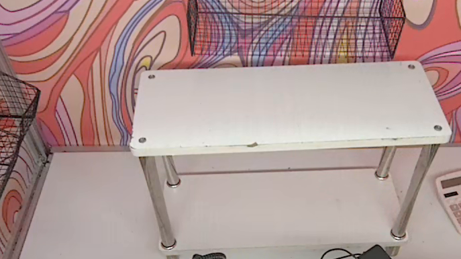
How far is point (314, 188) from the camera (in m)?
1.07
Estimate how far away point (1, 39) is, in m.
1.02
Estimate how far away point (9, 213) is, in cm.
112.2
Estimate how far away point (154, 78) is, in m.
0.86
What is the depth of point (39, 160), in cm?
125.9
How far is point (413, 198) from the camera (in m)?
0.89
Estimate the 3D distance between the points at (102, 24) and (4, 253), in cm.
54.5
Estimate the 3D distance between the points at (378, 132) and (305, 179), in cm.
33.4
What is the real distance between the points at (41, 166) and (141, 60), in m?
0.40
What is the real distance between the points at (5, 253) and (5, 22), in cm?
49.4
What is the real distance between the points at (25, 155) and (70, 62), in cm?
28.5
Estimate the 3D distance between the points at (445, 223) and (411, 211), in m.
0.22
